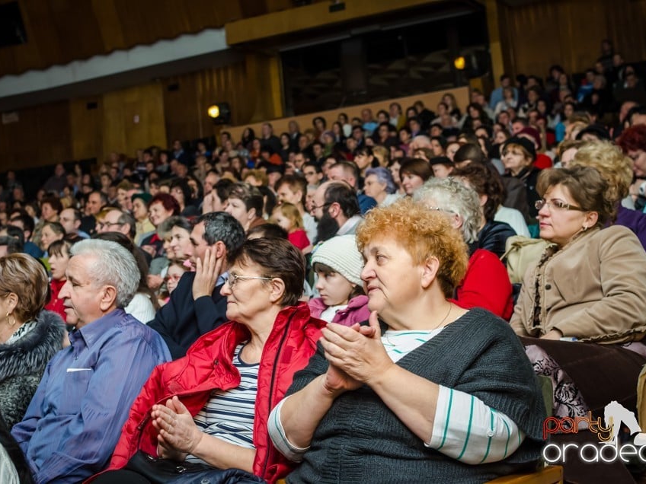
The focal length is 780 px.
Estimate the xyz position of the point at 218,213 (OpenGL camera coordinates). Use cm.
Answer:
(-46, 12, -341)

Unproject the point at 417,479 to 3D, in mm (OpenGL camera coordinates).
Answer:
(205, -514, -1701)

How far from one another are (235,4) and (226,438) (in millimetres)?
11469

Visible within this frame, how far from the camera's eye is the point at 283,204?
15.8 feet

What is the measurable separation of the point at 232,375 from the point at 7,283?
3.73 feet

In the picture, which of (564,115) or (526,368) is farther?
(564,115)

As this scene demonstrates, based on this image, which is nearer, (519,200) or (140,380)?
(140,380)

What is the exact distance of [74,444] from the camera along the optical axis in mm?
2367

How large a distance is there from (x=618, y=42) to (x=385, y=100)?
3602 mm

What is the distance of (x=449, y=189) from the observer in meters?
3.04

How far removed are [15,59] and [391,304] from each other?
13.9 m

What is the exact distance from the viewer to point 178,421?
2.13m

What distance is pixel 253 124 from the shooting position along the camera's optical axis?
1279cm

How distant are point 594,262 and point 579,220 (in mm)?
193

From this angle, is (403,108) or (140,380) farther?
(403,108)

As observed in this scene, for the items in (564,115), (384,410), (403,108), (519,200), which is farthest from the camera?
(403,108)

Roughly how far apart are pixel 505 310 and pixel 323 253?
0.69 metres

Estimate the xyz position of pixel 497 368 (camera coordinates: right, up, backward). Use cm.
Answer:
(38, -28, -172)

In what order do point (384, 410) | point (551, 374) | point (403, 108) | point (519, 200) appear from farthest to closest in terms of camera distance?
1. point (403, 108)
2. point (519, 200)
3. point (551, 374)
4. point (384, 410)

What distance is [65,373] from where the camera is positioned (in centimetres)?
256

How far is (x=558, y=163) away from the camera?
508 centimetres

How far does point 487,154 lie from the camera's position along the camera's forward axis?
20.4 ft

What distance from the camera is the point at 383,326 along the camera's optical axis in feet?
6.52
